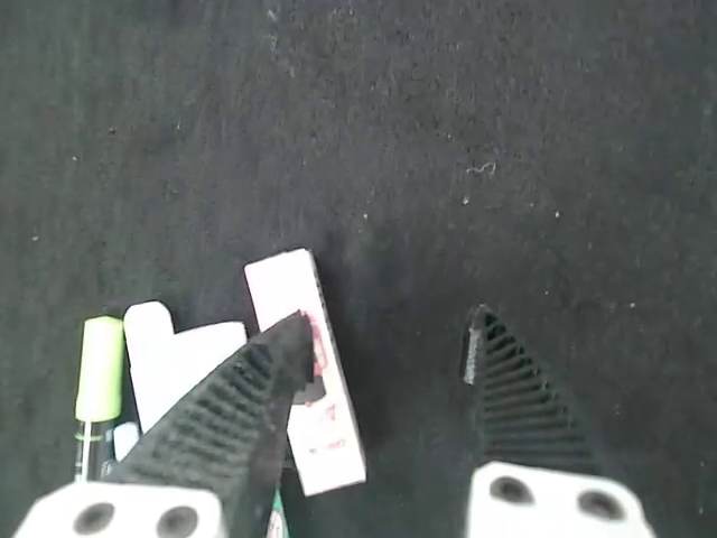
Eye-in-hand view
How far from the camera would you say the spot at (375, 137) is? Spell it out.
Fourteen centimetres

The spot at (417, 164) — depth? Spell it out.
Fourteen centimetres

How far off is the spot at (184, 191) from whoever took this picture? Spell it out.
Fifteen centimetres

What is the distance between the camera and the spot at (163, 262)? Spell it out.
Fifteen centimetres

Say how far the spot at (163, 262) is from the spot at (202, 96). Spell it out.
Five centimetres

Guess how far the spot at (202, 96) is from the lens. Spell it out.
Fifteen centimetres

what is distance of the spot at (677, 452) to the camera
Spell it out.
Fourteen centimetres

